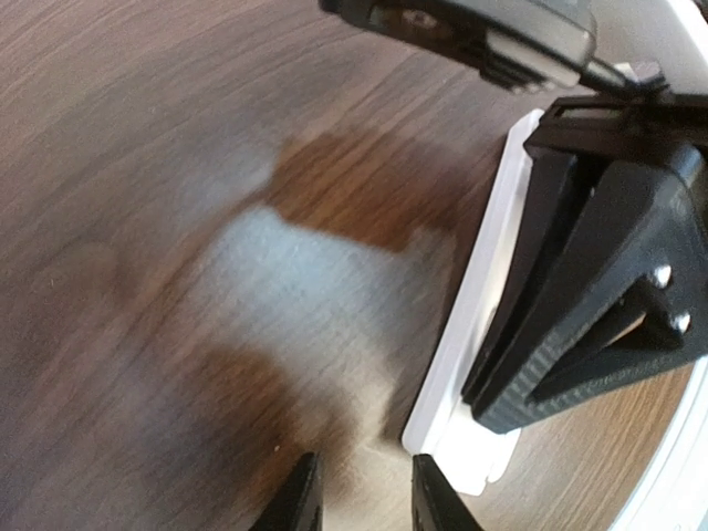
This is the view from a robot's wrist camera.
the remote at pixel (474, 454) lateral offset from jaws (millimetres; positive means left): -35
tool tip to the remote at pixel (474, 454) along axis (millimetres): 13
